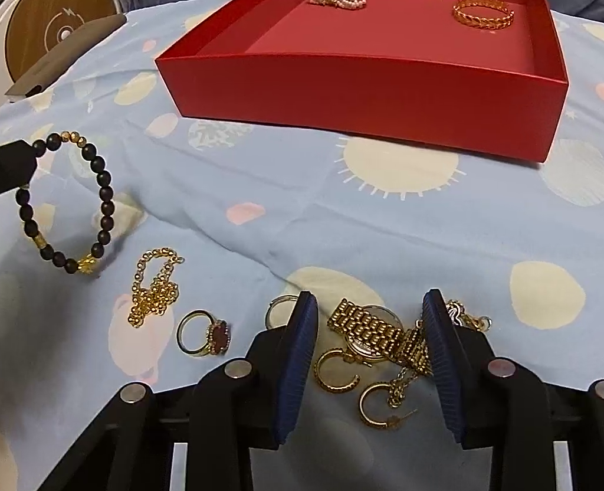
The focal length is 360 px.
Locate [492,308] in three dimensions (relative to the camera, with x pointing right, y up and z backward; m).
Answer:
(0.073, -0.026, -0.126)

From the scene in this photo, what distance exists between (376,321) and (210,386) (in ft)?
0.247

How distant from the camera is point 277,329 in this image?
0.102 m

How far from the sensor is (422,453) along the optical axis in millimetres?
105

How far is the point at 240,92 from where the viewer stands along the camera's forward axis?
0.200 meters

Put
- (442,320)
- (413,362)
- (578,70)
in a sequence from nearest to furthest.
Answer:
(442,320) → (413,362) → (578,70)

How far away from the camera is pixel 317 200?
0.175 m

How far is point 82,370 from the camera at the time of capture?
15.2 centimetres

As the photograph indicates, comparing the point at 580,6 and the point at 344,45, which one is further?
the point at 580,6

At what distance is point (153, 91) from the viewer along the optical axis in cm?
27.9

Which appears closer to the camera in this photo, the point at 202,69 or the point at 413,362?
the point at 413,362

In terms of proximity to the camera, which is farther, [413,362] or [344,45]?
[344,45]

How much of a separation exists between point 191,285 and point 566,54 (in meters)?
0.306

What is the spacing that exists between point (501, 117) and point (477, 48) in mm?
123

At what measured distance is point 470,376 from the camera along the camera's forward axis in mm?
71

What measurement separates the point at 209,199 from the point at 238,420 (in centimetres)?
13.3

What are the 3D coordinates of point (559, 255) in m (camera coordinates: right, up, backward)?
(0.110, -0.007, -0.129)

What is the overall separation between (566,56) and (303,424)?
0.300 metres

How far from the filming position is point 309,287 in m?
0.147

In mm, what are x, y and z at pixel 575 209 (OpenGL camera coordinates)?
(130, 14, -137)

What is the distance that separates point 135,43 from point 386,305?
0.429 meters

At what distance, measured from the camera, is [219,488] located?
0.051 m

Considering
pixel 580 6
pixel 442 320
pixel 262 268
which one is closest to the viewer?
pixel 442 320
